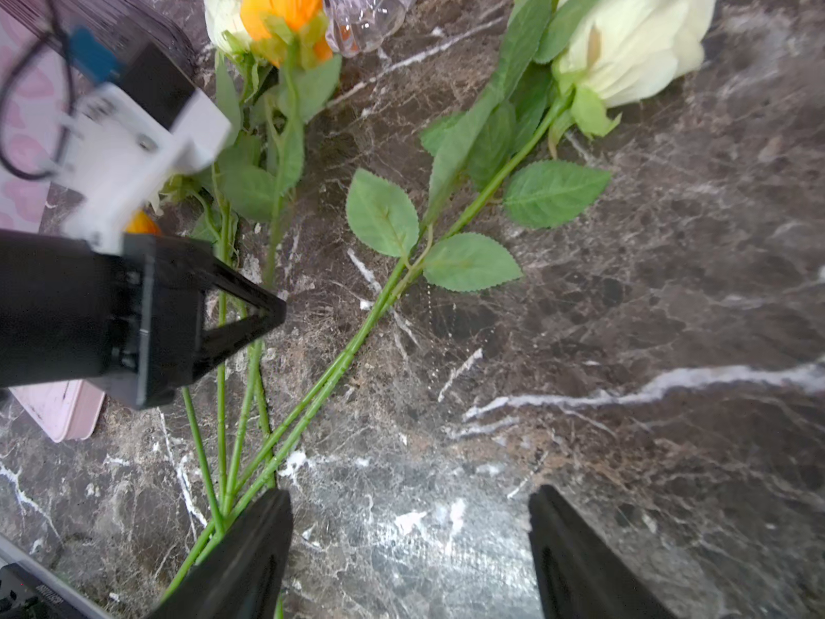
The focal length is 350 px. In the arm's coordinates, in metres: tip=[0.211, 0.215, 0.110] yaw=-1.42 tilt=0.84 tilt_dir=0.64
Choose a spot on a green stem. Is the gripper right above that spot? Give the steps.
Green stem: pixel (217, 512)
Where the gripper would land: (495, 459)
Gap right in the image ≈ -0.202 m
Gap up in the image ≈ -0.047 m
Image right, in the arm's axes = (cos(yaw), sin(yaw)) = (cos(-1.42), sin(-1.42)) = (0.150, -0.989)
Image up, in the arm's axes = (-sin(yaw), cos(yaw)) = (0.989, 0.150)
Move = gap right × image right + gap up × image up = -0.202 × (0.150, -0.989) + (-0.047) × (0.989, 0.150) = (-0.077, 0.193) m
Target = tip + move = (0.211, 0.215) + (-0.077, 0.193) = (0.134, 0.408) m
Length of the move = √((-0.077)² + 0.193²) = 0.208 m
Lined up (within 0.02 m)? 0.208 ≥ 0.02, so no
